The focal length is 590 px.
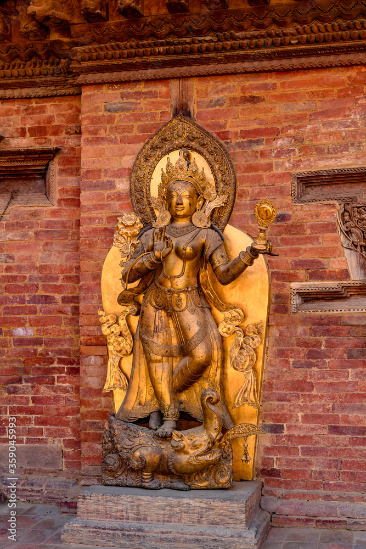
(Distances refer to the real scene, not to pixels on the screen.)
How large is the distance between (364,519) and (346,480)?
29 centimetres

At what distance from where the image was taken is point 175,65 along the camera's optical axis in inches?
193

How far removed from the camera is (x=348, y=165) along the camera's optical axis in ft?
15.0

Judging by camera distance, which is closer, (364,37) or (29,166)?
(364,37)

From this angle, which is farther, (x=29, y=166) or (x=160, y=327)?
(x=29, y=166)

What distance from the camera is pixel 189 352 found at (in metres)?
4.32

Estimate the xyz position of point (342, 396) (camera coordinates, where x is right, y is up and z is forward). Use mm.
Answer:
(1207, -918, 4465)

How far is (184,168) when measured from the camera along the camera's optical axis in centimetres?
456

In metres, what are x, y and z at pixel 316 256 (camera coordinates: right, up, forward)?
(1.04, 0.14, 4.59)

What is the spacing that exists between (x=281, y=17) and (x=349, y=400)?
302 cm

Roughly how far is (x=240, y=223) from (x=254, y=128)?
0.78 meters

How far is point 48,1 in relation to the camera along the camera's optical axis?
4.94m

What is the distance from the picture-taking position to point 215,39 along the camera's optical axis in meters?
4.75

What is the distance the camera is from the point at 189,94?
4891 mm

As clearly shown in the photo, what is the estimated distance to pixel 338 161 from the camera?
4590 millimetres

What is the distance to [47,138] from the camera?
535 cm

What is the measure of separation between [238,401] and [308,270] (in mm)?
1139

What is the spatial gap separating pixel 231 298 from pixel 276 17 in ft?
7.34

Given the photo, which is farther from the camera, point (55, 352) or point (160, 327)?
point (55, 352)

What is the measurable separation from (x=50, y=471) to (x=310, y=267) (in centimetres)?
283

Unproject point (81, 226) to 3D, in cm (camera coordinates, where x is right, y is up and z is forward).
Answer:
(-86, 41, 502)
